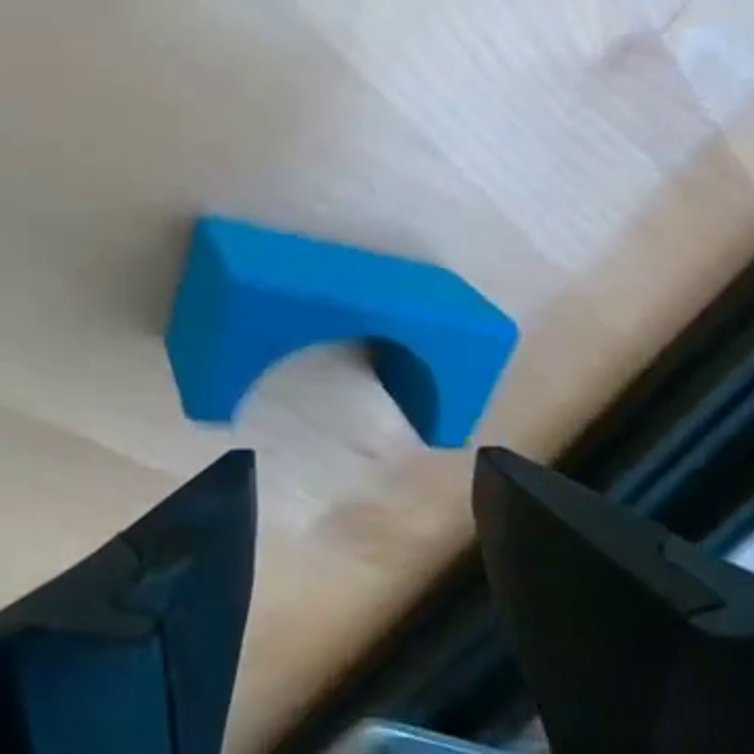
**From fingertips to the blue arch block seen at column 329, row 325, what's the distance? Answer in a sentence.**
The straight-line distance between the gripper tips and the blue arch block seen at column 329, row 325 is 2.9 cm.

